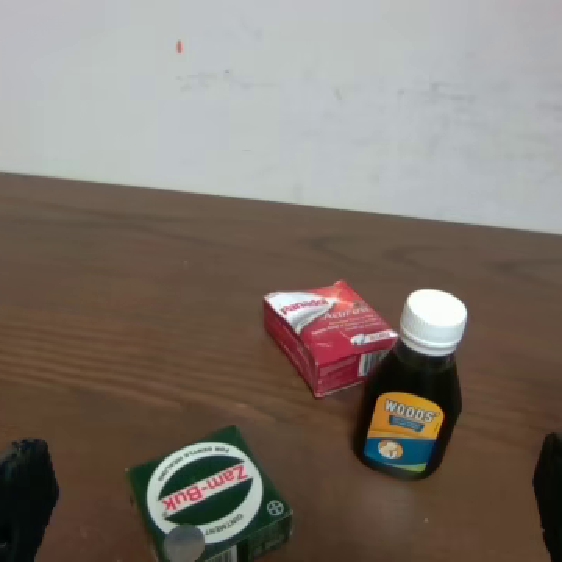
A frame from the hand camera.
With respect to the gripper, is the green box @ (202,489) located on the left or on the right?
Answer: left
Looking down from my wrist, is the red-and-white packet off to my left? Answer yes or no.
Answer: no
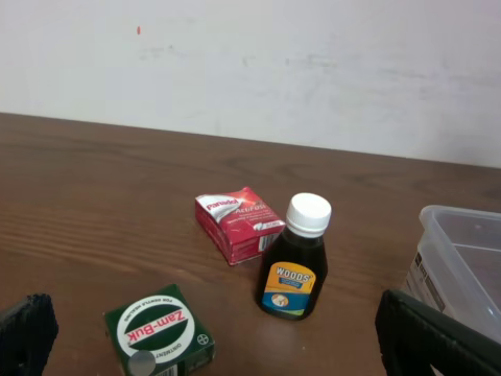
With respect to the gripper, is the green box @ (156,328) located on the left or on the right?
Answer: left
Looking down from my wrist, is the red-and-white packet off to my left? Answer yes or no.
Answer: no
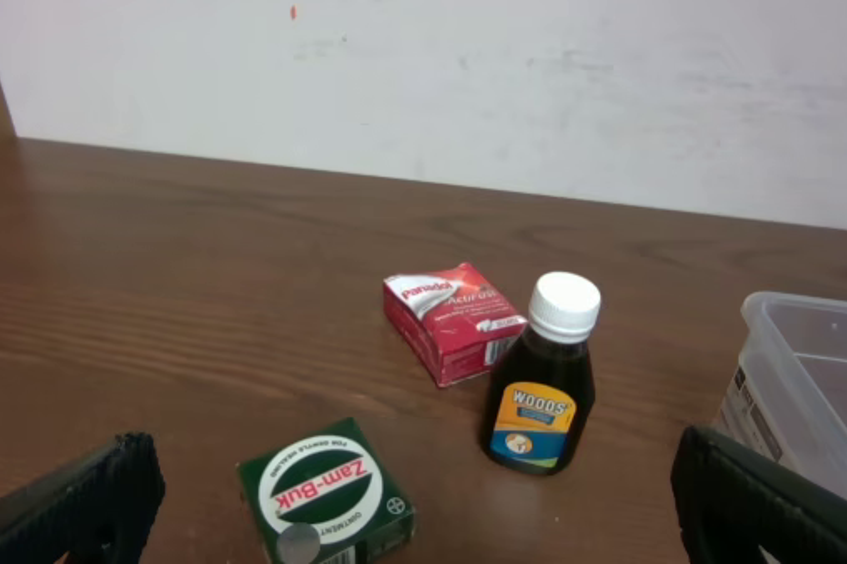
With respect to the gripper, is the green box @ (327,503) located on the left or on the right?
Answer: left
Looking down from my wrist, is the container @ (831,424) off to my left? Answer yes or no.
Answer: no
